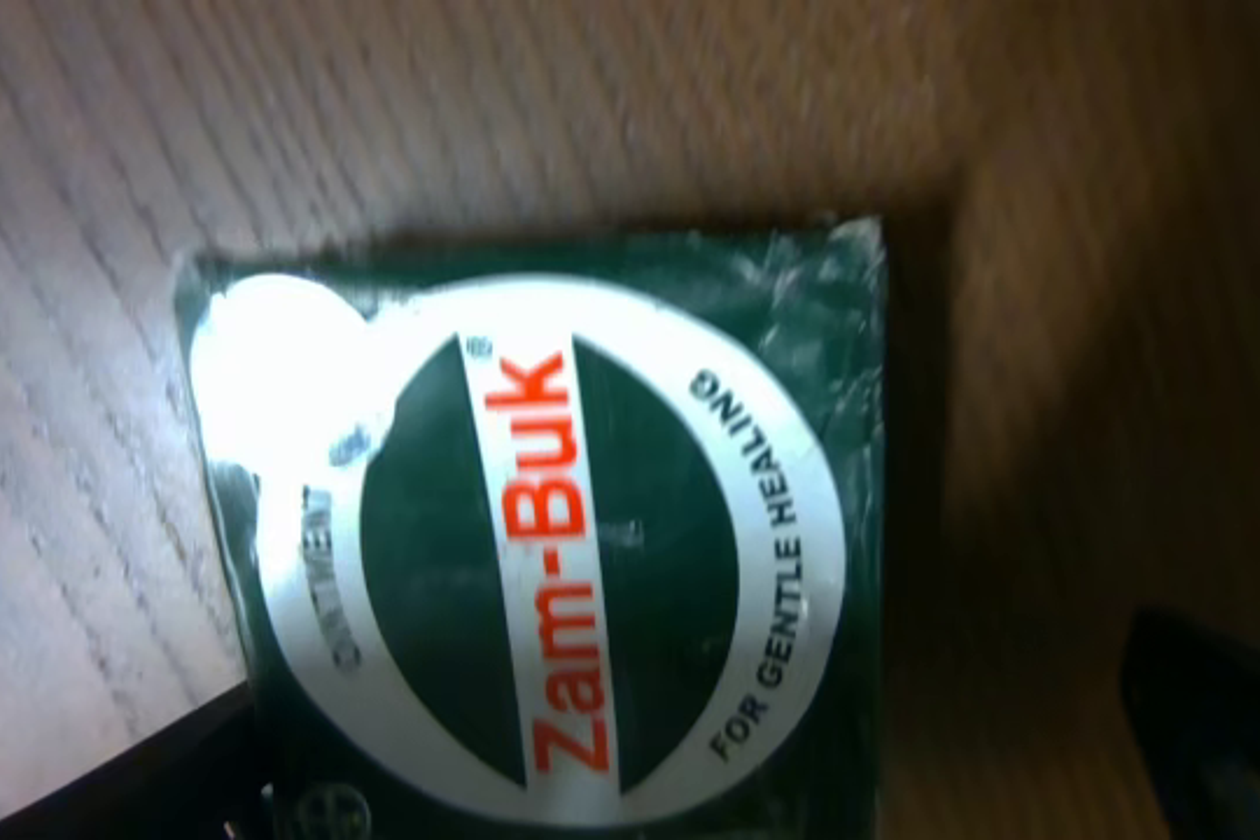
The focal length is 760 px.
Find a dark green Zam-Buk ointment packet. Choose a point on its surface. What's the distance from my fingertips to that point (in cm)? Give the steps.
Where the fingertips would meet: pixel (712, 695), depth ≈ 9.5 cm
Dark green Zam-Buk ointment packet: pixel (542, 435), depth ≈ 6.8 cm
Ahead = object depth - fingertip depth = 6.8 - 9.5 = -2.7 cm
Right of the fingertips ≈ -1.5 cm
Down from the fingertips ≈ -3.3 cm
Straight-line distance = √(ahead² + right² + down²) = √((-2.7)² + (-1.5)² + (-3.3)²) = 4.5 cm
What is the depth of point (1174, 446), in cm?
9.2
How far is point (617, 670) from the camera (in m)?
0.073
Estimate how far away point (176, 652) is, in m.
0.096
